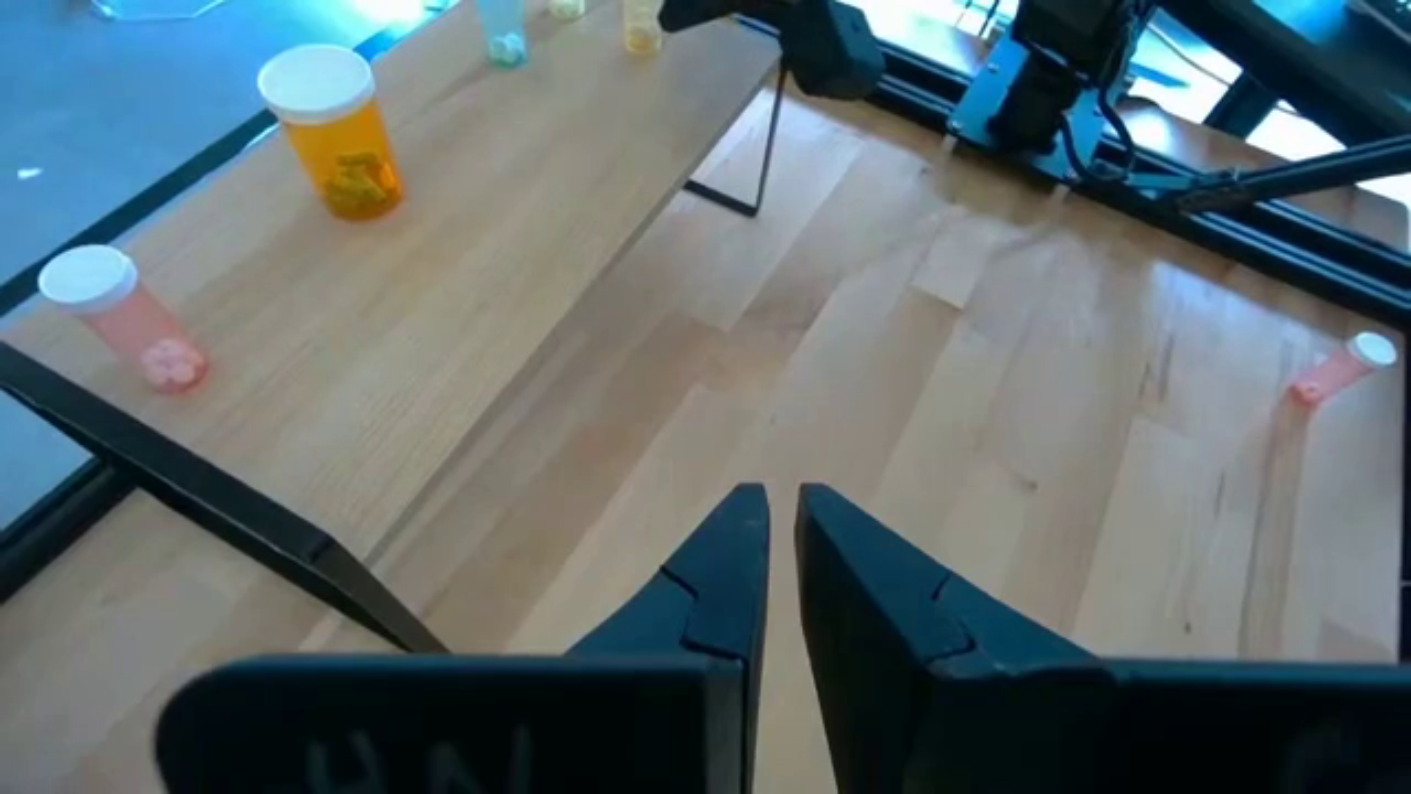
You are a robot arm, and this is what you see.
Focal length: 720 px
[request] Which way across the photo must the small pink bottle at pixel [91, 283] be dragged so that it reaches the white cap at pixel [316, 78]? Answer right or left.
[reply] right
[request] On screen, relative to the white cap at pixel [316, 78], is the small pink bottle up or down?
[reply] down
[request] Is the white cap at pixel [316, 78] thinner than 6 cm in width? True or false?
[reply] True
